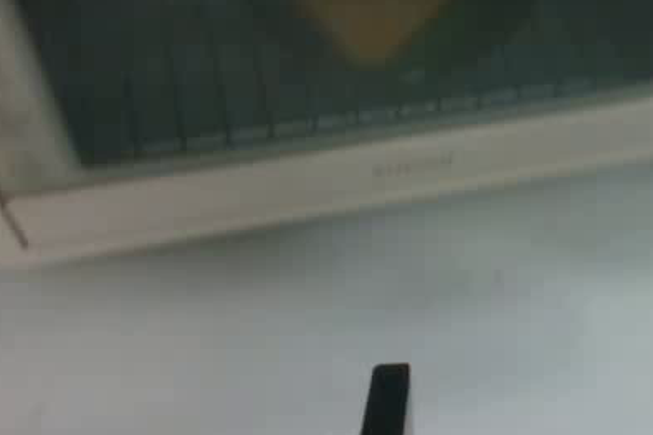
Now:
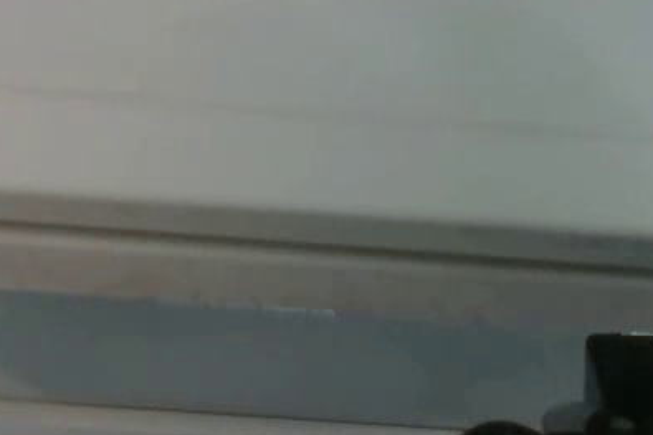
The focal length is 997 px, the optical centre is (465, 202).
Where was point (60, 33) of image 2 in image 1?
out of view
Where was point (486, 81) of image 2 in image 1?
out of view
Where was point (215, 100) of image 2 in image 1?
out of view
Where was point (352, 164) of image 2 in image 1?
out of view
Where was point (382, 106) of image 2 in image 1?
out of view
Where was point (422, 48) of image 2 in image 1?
out of view
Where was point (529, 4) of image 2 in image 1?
out of view
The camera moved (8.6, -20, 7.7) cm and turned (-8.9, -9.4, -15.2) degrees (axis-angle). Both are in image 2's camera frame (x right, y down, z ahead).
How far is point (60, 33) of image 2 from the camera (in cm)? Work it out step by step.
Match in image 1: out of view, so can't triangulate
Estimated depth ≈ 21.6 cm
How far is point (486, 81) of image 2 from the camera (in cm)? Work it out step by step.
Match in image 1: out of view, so can't triangulate
Estimated depth ≈ 21.6 cm
